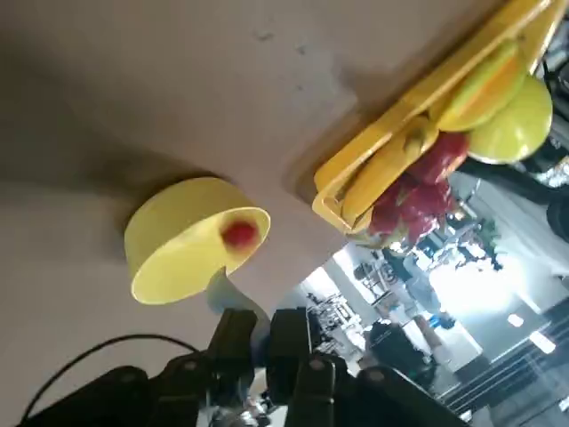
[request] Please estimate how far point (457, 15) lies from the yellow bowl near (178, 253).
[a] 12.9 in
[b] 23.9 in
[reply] a
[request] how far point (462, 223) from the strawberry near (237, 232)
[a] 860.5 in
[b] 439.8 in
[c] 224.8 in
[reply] c
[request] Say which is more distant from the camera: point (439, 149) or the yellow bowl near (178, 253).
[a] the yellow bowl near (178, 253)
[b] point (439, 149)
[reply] b
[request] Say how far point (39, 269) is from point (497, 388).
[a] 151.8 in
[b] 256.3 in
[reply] b
